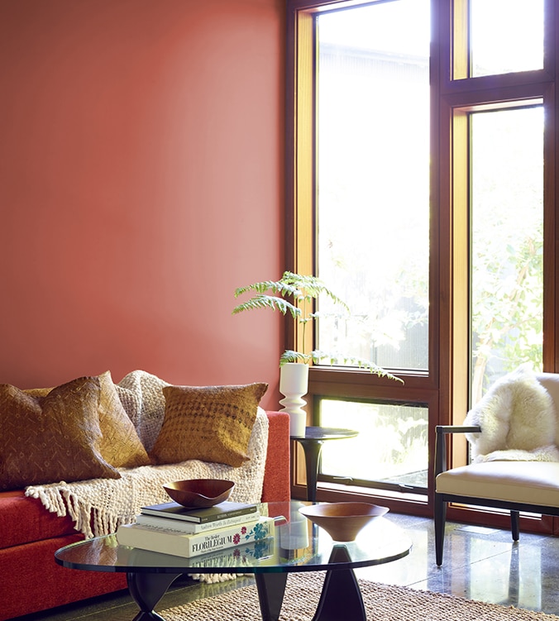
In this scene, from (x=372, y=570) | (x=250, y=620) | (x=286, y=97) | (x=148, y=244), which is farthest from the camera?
(x=286, y=97)

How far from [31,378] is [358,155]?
7.99 ft

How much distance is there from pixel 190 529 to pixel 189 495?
0.37 feet

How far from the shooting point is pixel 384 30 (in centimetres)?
540

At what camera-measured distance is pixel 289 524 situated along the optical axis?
2934 millimetres

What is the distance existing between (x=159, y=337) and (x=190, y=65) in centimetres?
151

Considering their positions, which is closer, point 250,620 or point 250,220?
point 250,620

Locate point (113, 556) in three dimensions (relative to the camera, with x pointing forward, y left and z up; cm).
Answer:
(256, 46, -69)

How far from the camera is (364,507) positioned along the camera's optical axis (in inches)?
108

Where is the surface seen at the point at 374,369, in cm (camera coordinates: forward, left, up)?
(502, -52, -32)

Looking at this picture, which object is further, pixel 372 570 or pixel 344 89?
pixel 344 89

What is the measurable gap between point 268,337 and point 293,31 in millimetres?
1878

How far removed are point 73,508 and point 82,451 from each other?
0.26 m

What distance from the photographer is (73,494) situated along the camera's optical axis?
3.39 m

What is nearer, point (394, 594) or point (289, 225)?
point (394, 594)

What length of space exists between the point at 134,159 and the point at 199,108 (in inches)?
23.0

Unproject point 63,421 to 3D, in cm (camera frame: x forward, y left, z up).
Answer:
(361, 85, -44)

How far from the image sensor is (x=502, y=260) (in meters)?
4.96

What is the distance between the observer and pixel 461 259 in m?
5.06

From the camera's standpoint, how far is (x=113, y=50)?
4598 mm

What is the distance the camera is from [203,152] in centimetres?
509

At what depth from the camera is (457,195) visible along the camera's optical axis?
5062 mm

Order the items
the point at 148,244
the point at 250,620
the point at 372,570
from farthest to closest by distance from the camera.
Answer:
the point at 148,244 > the point at 372,570 > the point at 250,620
